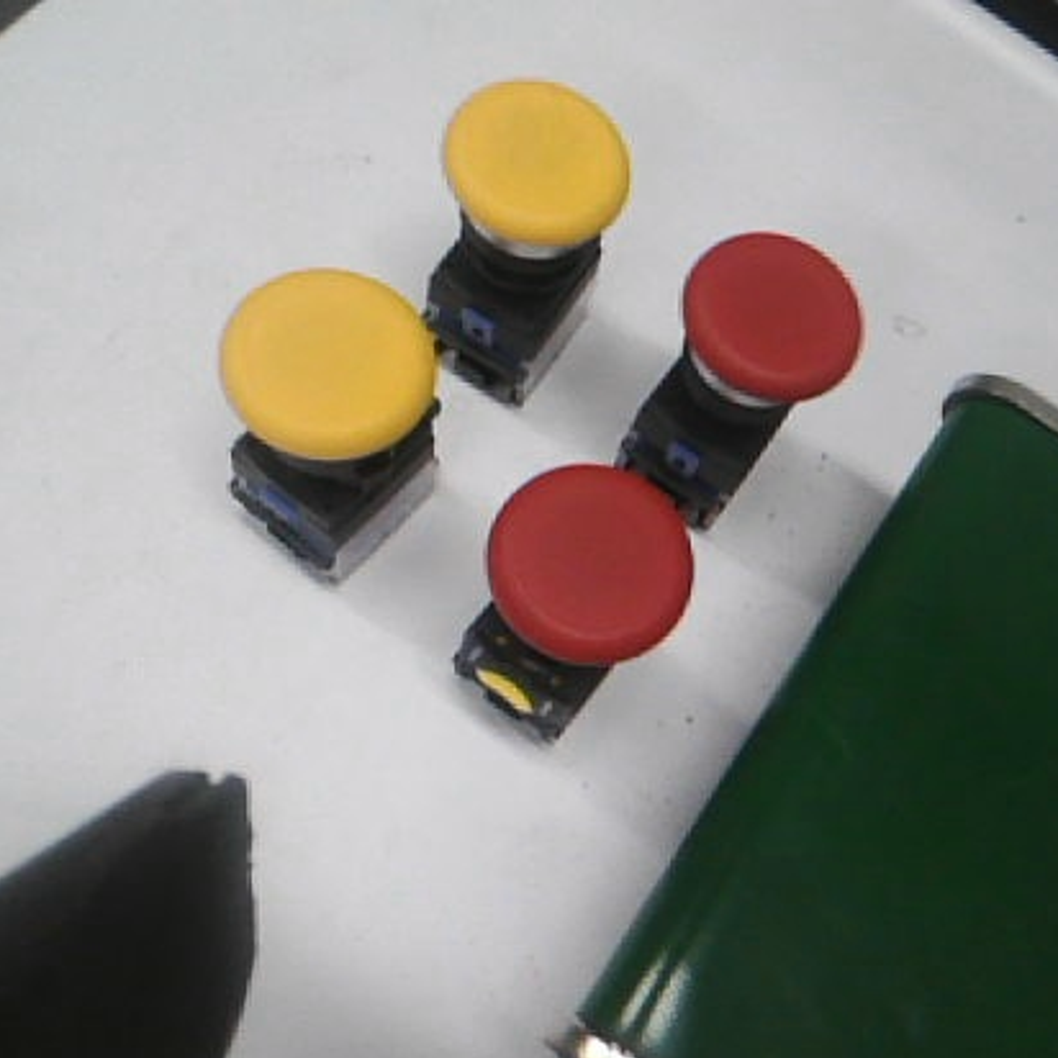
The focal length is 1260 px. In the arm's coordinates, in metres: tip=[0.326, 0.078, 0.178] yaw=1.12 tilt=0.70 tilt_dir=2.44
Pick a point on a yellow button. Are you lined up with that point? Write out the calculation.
Yellow button: pixel (327, 353)
Where the gripper would land if lowered vertically: (484, 953)
Offset right in the image: about -0.044 m
Offset up in the image: about 0.104 m
Image right, in the arm's axes = (cos(yaw), sin(yaw)) = (cos(1.12), sin(1.12)) = (0.436, 0.900)
Image up, in the arm's axes = (-sin(yaw), cos(yaw)) = (-0.900, 0.436)
Move = offset right * image right + offset up * image up = -0.044 * (0.436, 0.900) + 0.104 * (-0.900, 0.436) = (-0.113, 0.006) m
Goal = tip + move = (0.326, 0.078) + (-0.113, 0.006) = (0.213, 0.084) m
Length of the move = sqrt((-0.113)^2 + 0.006^2) = 0.113 m
Lined up (within 0.02 m)? 0.113 >= 0.02, so no
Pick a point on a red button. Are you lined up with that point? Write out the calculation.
Red button: pixel (589, 563)
Where the gripper would land if lowered vertically: (484, 953)
Offset right in the image: about 0.006 m
Offset up in the image: about 0.067 m
Image right, in the arm's axes = (cos(yaw), sin(yaw)) = (cos(1.12), sin(1.12)) = (0.436, 0.900)
Image up, in the arm's axes = (-sin(yaw), cos(yaw)) = (-0.900, 0.436)
Move = offset right * image right + offset up * image up = 0.006 * (0.436, 0.900) + 0.067 * (-0.900, 0.436) = (-0.058, 0.035) m
Goal = tip + move = (0.326, 0.078) + (-0.058, 0.035) = (0.268, 0.113) m
Length of the move = sqrt((-0.058)^2 + 0.035^2) = 0.068 m
Lined up (within 0.02 m)? 0.068 >= 0.02, so no
